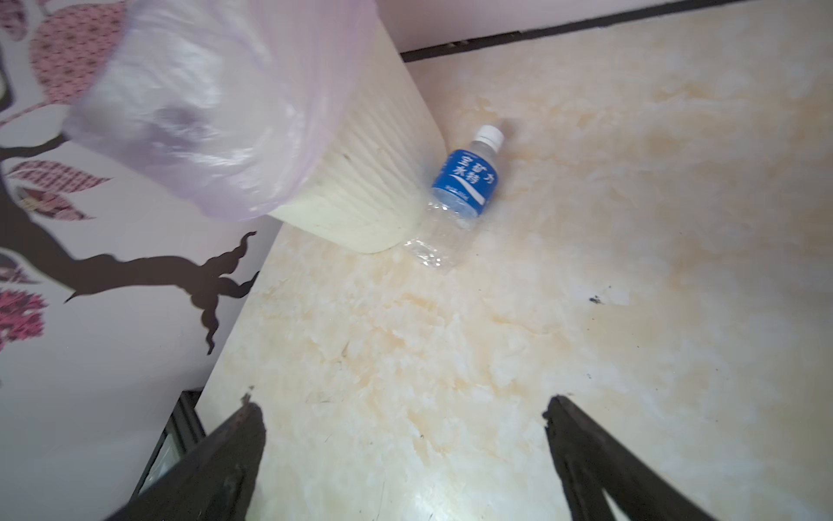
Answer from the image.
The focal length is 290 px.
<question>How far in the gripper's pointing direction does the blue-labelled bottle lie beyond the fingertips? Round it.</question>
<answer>23 centimetres</answer>
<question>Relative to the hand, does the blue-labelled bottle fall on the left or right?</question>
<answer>Right</answer>
